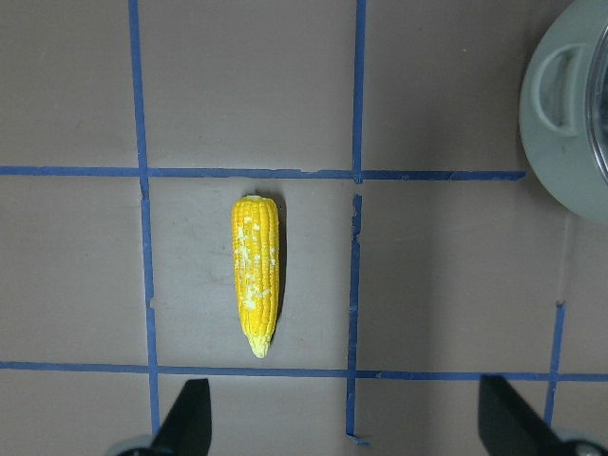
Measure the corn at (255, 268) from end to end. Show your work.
Real size: about 18.7 cm
Opposite edges: (254, 196), (257, 357)
Apparent size = sqrt((257 - 254)^2 + (357 - 196)^2) = 161 px
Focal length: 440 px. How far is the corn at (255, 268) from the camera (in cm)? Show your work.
Depth = focal length * real size / apparent size = 440 * 18.7 / 161 = 51.1 cm
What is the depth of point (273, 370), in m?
0.534
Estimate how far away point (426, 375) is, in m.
0.530
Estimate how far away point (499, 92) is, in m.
0.471
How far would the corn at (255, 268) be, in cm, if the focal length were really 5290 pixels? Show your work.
Depth = focal length * real size / apparent size = 5290 * 18.7 / 161 = 614.4 cm
